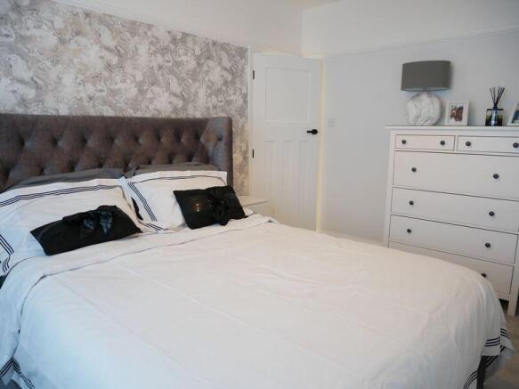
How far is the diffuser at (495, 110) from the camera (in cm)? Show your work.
Edges: (496, 86), (493, 126)
Real span ≈ 29.4 cm
Span in pixels = sqrt((496 - 493)^2 + (126 - 86)^2) = 40 px
Focal length ≈ 360 px
Depth = focal length * real span / span in pixels = 360 * 29.4 / 40 = 264.6 cm
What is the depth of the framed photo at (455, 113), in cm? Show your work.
Edges: (456, 100), (456, 125)
Real span ≈ 19.7 cm
Span in pixels = 125 - 100 = 25 px
Depth = focal length * real span / span in pixels = 360 * 19.7 / 25 = 283.7 cm
